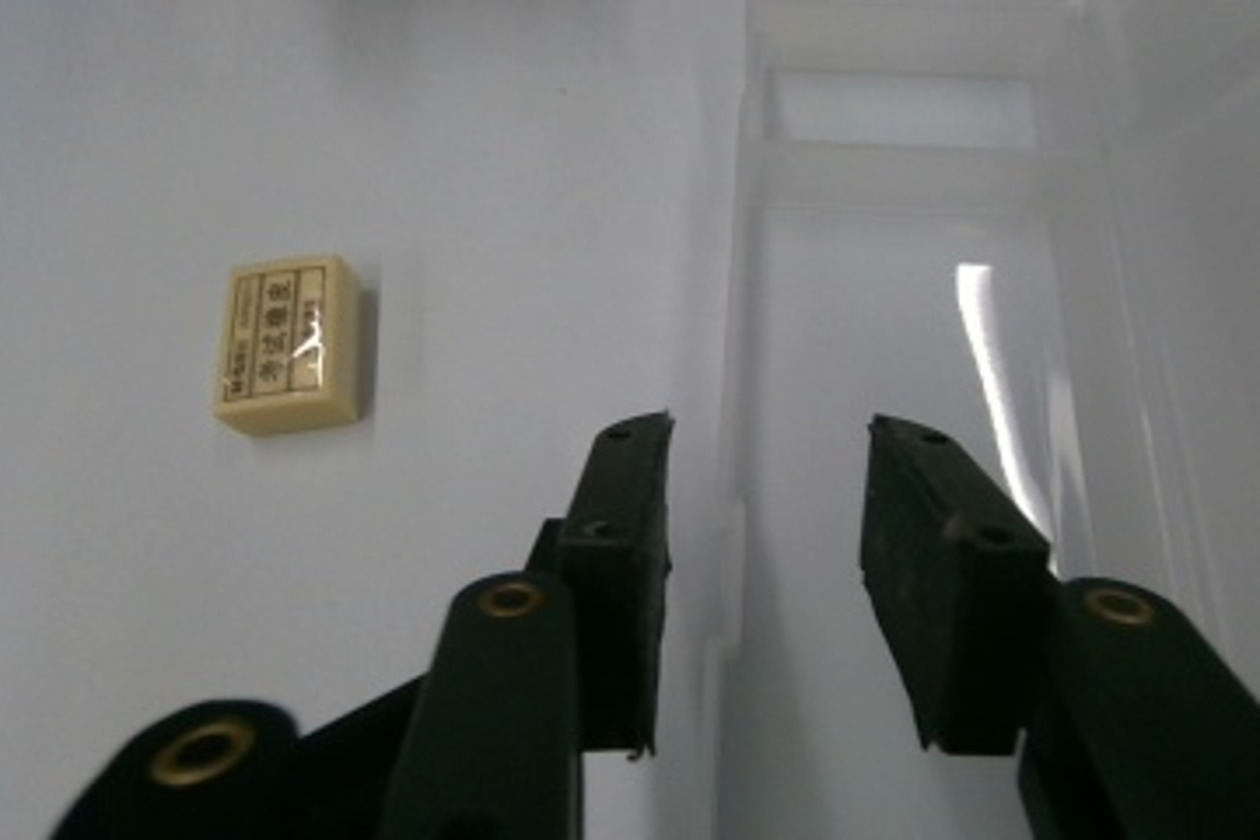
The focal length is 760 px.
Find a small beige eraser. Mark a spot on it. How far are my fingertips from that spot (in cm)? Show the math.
Where the fingertips would meet: pixel (752, 464), depth ≈ 11.2 cm
Small beige eraser: pixel (288, 344), depth ≈ 14.4 cm
Forward = object depth - fingertip depth = 14.4 - 11.2 = 3.2 cm
Right of the fingertips ≈ -8.6 cm
Down from the fingertips ≈ -2.1 cm
Straight-line distance = √(forward² + right² + down²) = √(3.2² + (-8.6)² + (-2.1)²) = 9.4 cm
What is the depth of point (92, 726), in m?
0.131
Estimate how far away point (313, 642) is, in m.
0.136
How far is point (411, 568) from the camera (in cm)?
14.0
